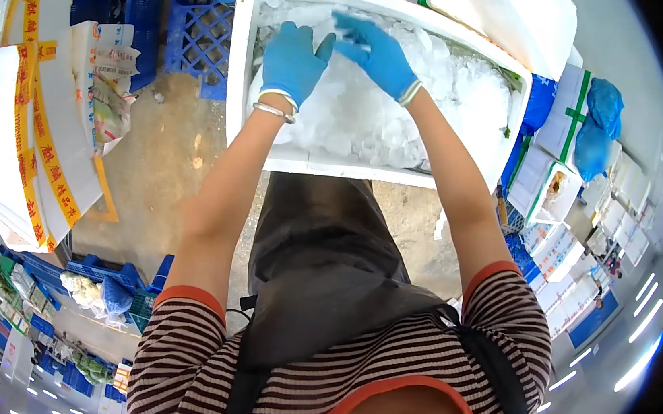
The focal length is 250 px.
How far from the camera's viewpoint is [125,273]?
151.0cm

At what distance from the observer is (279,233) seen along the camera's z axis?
1.847ft

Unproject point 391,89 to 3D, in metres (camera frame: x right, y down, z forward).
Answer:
(0.088, -0.165, 0.317)

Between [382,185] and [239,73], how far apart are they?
1234 mm

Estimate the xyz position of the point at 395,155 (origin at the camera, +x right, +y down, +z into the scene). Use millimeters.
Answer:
(143, -112, 524)

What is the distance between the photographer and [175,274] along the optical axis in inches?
8.96

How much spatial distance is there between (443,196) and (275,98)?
29.2 cm

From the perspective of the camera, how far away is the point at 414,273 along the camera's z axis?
2.22 metres

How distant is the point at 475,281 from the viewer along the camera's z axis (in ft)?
0.86

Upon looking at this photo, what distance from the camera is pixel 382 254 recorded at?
542mm

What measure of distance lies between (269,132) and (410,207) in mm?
1488

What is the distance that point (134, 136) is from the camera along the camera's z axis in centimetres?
105.1

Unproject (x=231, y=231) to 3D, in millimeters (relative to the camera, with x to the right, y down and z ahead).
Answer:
(-132, 33, 309)

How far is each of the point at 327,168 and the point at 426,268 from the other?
199.9 cm

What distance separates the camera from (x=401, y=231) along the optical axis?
5.810 feet

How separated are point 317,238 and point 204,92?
0.86 meters

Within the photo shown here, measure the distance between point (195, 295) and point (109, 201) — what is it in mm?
1754

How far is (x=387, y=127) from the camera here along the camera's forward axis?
0.47m
